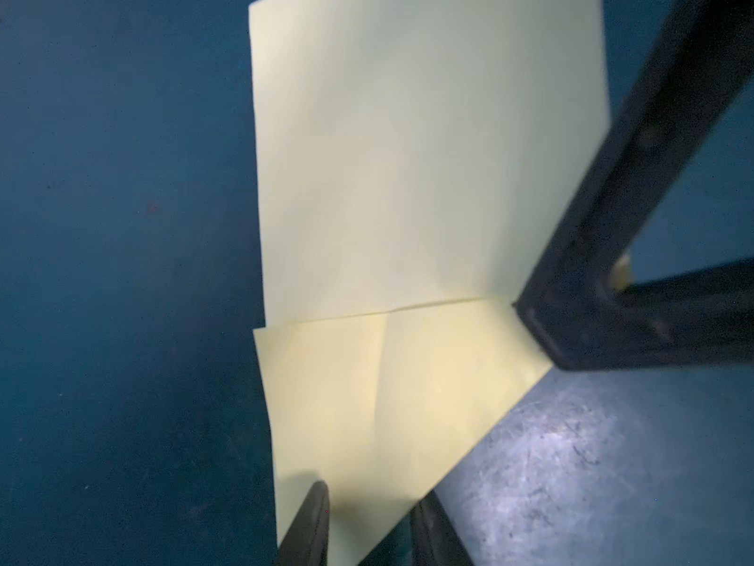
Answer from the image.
To bring the jaws onto the paper at 388,392 vertically in the wrist view, the gripper should travel 1.1 cm up.
Measured along the approach axis, the fingertips are short of the paper at 388,392 by 2.1 cm.
Measured left/right from the fingertips, the paper at 388,392 sits 0.7 cm right.
